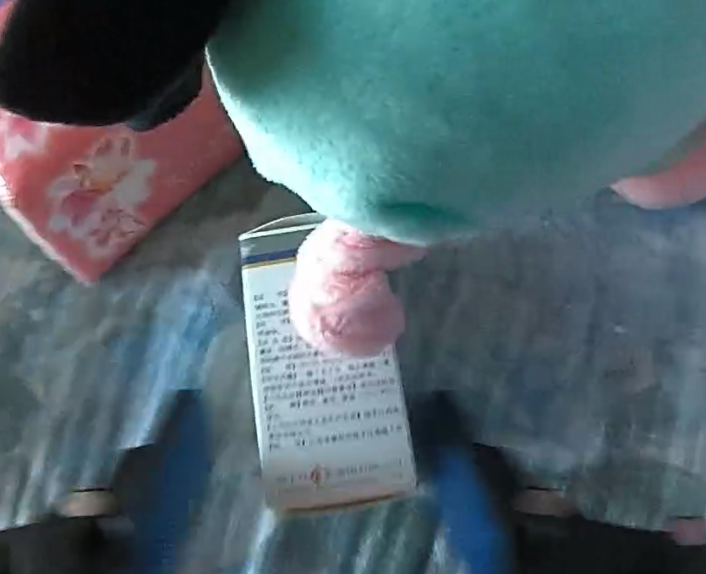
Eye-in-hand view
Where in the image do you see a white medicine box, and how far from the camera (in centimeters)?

<324, 380>, 9.9 centimetres

